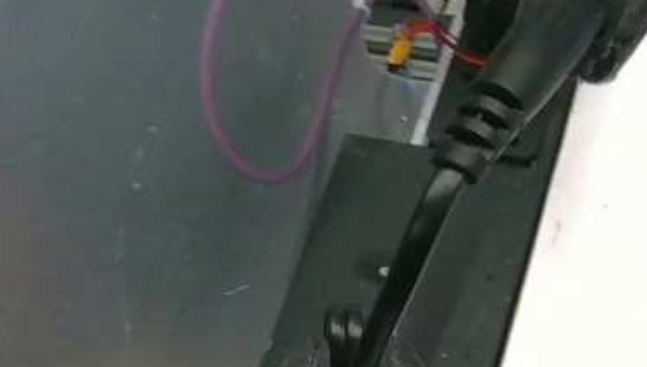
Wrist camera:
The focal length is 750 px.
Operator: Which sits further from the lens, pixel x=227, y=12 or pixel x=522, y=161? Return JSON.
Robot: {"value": "pixel x=227, y=12"}
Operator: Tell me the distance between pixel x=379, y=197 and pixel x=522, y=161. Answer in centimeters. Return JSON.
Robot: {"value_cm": 8.9}
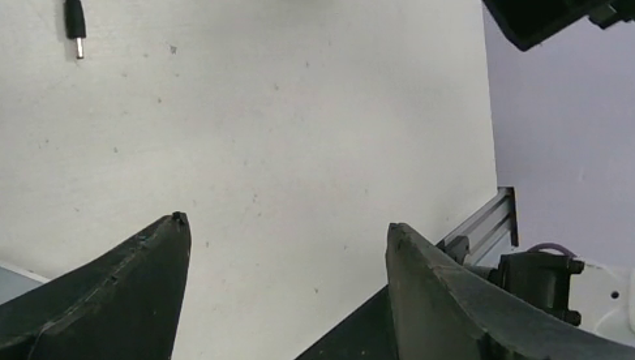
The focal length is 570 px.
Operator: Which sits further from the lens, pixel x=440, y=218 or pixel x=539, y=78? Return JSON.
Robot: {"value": "pixel x=539, y=78"}
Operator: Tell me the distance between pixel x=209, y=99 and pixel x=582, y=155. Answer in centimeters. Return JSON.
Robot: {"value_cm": 62.3}
